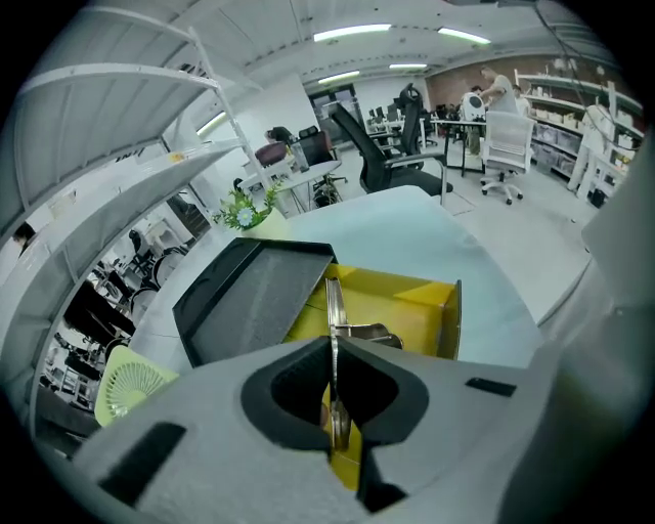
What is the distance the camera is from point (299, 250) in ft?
0.783

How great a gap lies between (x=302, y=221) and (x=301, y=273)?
0.284 m

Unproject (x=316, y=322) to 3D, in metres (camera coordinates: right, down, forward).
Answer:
(-0.016, 0.087, 0.207)

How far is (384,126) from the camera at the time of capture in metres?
3.579

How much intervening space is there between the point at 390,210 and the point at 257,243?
0.306 meters

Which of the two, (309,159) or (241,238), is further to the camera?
(309,159)

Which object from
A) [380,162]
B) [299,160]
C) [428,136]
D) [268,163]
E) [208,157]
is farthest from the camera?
[428,136]

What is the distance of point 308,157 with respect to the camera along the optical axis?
2.519 m

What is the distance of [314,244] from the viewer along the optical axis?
8.46 inches

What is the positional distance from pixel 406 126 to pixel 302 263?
5.549 ft

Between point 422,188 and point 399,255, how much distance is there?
84.4cm

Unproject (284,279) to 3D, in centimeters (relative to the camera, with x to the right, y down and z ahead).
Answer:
(-6.1, 2.6, 20.6)

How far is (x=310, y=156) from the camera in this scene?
98.88 inches

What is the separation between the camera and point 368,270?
0.638 ft

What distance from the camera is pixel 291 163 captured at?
1.349 metres

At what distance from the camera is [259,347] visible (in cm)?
14.7

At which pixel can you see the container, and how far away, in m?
[416, 306], 0.178 m

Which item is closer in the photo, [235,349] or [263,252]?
[235,349]
